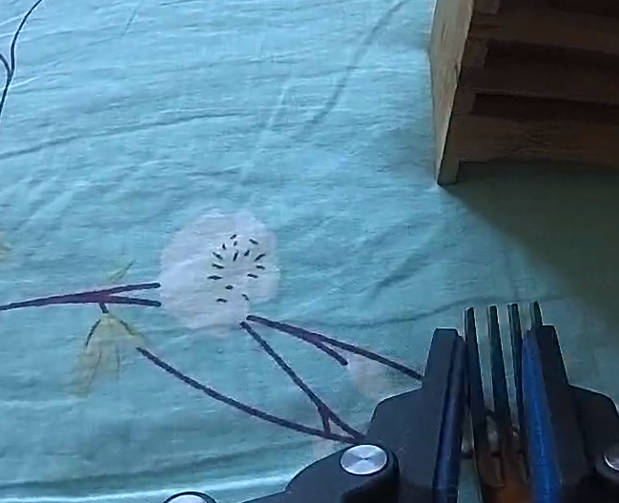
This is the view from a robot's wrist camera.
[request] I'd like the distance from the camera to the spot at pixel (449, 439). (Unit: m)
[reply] 0.09
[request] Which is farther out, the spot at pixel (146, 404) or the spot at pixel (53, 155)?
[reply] spot at pixel (53, 155)
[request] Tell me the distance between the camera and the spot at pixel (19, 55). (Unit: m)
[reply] 0.22
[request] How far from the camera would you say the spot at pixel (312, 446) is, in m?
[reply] 0.14
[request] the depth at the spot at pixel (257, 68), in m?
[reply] 0.21
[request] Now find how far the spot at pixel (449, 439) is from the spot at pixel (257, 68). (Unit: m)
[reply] 0.15
